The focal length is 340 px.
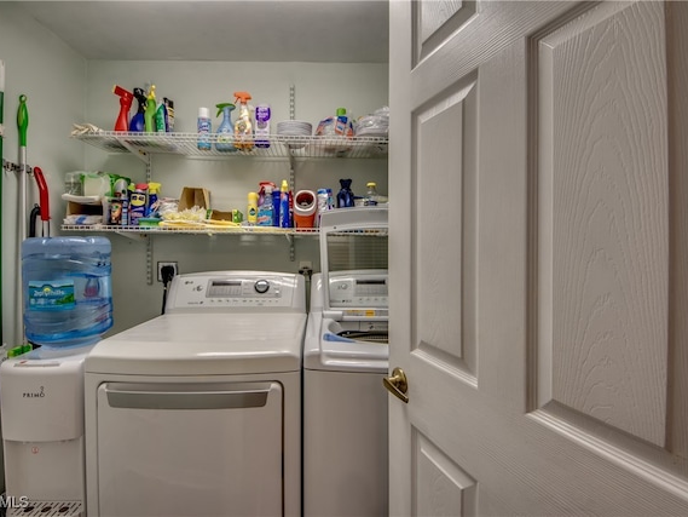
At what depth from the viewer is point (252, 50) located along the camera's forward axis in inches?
80.7

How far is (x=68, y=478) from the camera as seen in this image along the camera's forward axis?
1179 millimetres

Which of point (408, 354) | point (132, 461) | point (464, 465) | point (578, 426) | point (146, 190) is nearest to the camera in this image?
point (578, 426)

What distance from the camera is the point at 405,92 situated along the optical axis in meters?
0.82

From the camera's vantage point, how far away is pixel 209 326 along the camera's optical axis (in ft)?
4.92

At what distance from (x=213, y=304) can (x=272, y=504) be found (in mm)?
976

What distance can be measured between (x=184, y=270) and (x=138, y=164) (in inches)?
29.1

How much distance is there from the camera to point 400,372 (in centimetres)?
85

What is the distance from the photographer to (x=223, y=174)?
85.9 inches

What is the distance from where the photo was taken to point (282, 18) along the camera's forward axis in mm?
1783

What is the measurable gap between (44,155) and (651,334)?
2.53 m

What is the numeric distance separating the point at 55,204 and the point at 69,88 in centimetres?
71

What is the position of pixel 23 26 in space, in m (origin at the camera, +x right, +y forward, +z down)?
(-1.64, 1.70, -1.19)

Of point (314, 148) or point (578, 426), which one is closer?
point (578, 426)

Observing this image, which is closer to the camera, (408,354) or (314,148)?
(408,354)

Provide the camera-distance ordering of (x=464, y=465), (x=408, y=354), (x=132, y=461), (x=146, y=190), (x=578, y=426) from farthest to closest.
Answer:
(x=146, y=190), (x=132, y=461), (x=408, y=354), (x=464, y=465), (x=578, y=426)

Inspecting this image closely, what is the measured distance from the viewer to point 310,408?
1.16m

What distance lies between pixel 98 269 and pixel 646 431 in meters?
2.01

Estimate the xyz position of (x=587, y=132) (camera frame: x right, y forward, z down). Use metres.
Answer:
(0.30, 0.44, -0.16)

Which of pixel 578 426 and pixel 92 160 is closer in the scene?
pixel 578 426

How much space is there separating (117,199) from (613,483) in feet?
7.35

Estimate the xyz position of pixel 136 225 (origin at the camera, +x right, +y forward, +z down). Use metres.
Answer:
(-1.16, 1.87, -0.18)

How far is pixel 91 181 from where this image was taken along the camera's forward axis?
186cm
